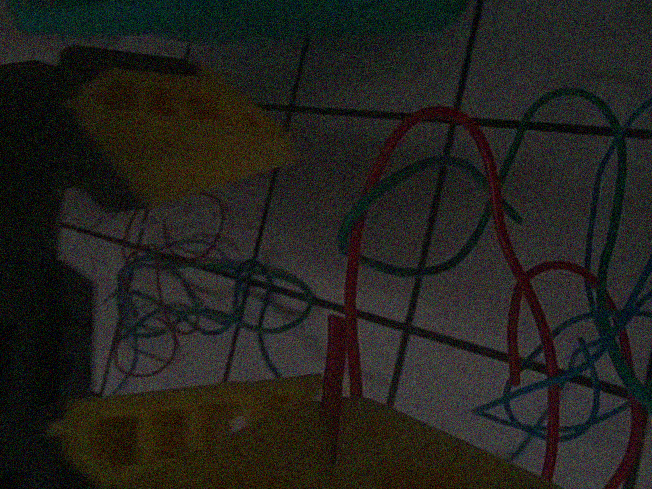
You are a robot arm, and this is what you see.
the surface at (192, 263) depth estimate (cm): 35.0
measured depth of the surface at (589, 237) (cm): 23.7
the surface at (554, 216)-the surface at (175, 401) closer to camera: surface at (175, 401)
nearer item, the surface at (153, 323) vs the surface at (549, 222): surface at (549, 222)
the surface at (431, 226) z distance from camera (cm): 27.6
